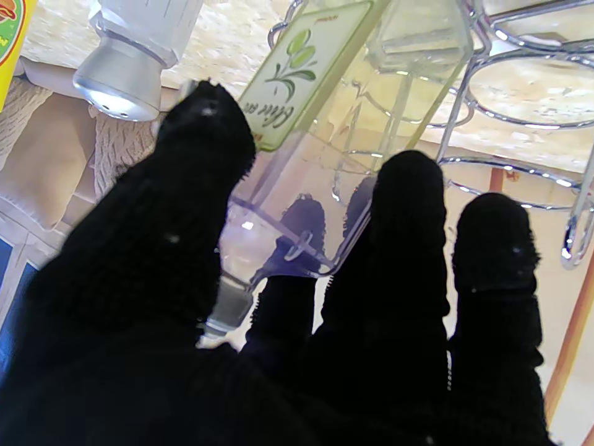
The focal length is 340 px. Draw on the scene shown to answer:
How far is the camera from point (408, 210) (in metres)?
0.094

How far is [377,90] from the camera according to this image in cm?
10.7

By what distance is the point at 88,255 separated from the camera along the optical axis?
2.24 inches

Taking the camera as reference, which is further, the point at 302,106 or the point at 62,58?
the point at 62,58

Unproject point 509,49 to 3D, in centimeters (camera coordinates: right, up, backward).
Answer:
(10.4, 8.4, -15.8)

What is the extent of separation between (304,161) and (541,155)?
0.867 ft

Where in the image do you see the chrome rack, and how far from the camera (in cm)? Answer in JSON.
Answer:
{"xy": [545, 93], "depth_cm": 18.2}

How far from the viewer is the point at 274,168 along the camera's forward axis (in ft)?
0.320

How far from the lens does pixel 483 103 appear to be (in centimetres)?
21.8

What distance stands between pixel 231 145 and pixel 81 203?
1.805ft

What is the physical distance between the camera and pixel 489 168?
0.324m

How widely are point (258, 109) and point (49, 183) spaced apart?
61.6 centimetres

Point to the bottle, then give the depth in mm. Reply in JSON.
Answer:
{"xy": [310, 142], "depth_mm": 99}

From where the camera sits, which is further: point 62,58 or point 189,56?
point 62,58

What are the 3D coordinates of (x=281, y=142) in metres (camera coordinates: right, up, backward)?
(-0.004, 0.023, -0.097)

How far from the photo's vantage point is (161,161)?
0.236 feet

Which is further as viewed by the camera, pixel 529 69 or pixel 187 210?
pixel 529 69

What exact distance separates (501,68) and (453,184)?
17.5 centimetres

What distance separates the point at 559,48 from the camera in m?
0.143
